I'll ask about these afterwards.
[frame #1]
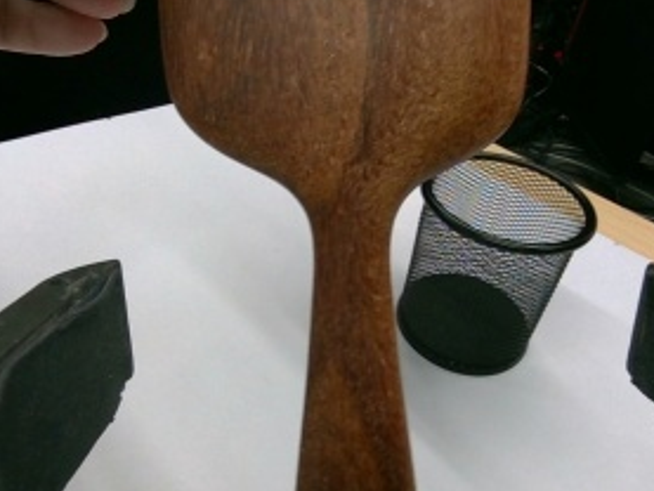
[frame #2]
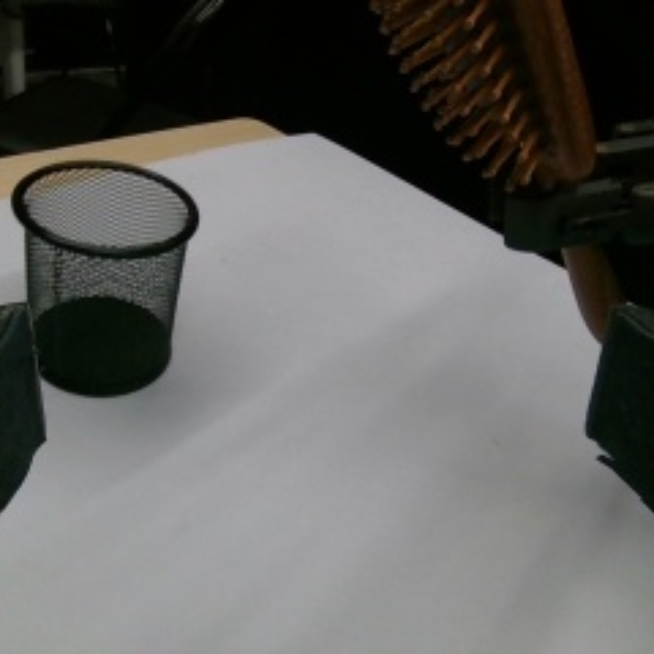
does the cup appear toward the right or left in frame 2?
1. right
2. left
2. left
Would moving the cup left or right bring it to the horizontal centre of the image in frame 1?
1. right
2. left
2. left
